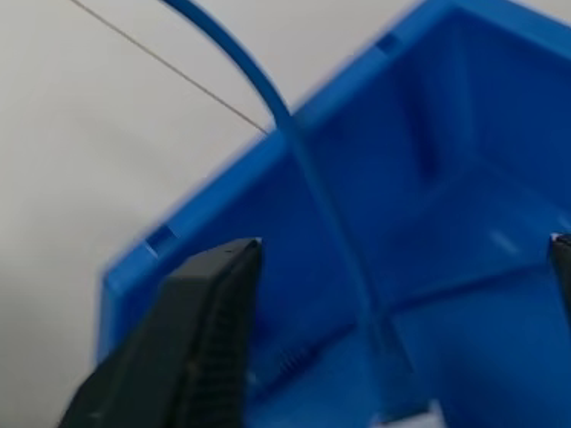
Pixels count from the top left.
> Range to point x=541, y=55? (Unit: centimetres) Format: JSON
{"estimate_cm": 16.0}
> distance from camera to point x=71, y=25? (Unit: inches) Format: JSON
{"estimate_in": 15.3}
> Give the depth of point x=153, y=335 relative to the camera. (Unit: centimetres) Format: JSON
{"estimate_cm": 7.0}
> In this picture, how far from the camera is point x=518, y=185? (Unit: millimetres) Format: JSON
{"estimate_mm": 210}
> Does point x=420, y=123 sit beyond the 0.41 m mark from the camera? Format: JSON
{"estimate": false}
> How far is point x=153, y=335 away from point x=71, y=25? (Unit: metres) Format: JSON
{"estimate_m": 0.364}
